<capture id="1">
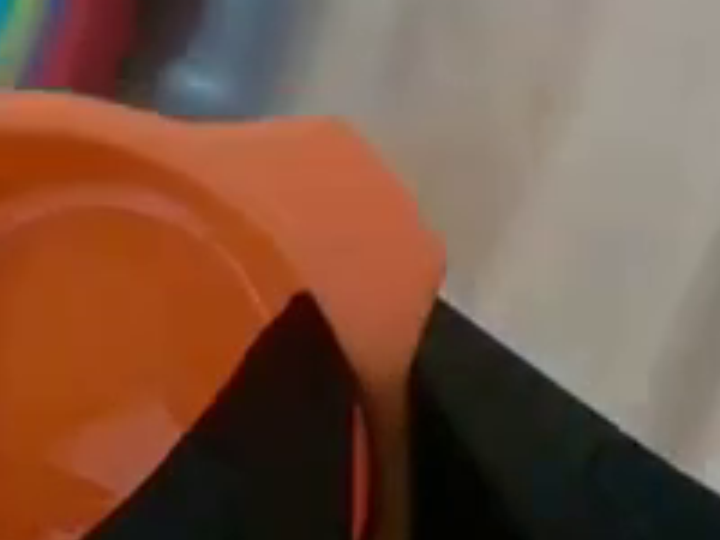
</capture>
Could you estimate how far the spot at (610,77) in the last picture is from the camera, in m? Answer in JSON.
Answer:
{"result_m": 0.282}
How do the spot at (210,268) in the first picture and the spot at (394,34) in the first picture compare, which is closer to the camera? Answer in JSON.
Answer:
{"result": "spot at (210,268) in the first picture"}
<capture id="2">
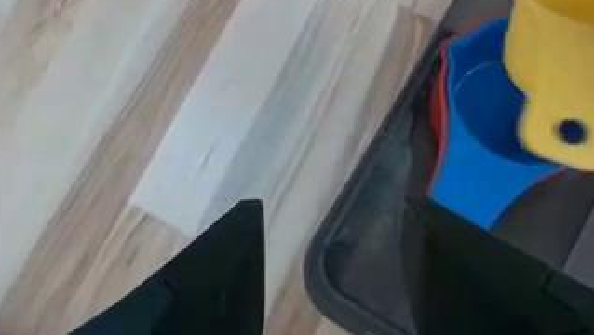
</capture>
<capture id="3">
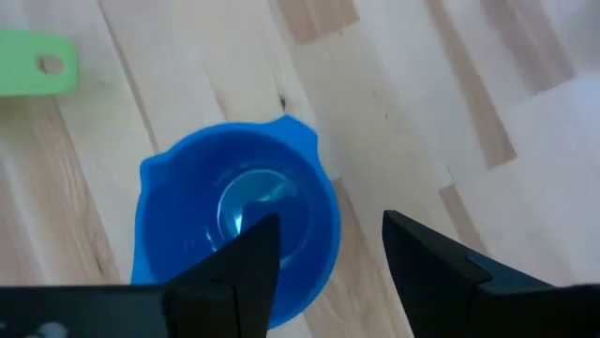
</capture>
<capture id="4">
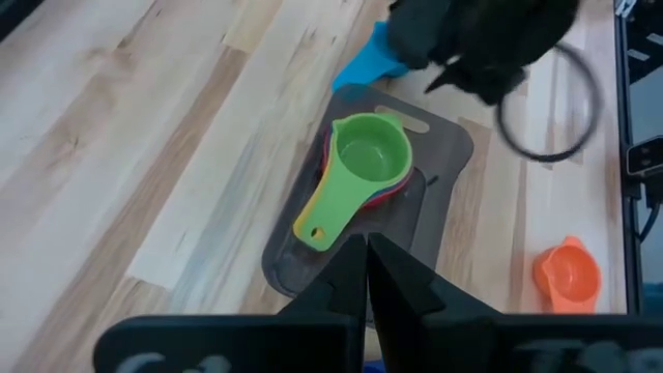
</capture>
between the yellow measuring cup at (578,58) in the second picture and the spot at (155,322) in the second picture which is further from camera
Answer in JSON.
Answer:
{"result": "yellow measuring cup at (578,58) in the second picture"}
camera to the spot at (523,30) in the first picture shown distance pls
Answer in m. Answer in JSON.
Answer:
{"result_m": 0.283}
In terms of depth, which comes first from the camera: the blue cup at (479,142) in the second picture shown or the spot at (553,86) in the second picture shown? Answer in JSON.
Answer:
{"result": "spot at (553,86) in the second picture shown"}
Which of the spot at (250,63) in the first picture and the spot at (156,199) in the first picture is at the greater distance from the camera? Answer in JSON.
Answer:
{"result": "spot at (250,63) in the first picture"}
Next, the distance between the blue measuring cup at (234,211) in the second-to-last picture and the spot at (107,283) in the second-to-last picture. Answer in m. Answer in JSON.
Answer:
{"result_m": 0.084}
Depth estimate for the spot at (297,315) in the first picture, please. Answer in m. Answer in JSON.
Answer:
{"result_m": 0.101}
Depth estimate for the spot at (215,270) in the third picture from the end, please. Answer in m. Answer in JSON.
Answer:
{"result_m": 0.076}
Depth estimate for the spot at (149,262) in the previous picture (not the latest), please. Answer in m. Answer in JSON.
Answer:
{"result_m": 0.116}
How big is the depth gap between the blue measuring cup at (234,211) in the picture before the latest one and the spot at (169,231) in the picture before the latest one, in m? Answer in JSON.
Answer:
{"result_m": 0.029}
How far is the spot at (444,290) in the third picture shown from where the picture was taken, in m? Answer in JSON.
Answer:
{"result_m": 0.068}
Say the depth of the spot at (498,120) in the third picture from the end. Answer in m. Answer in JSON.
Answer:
{"result_m": 0.301}
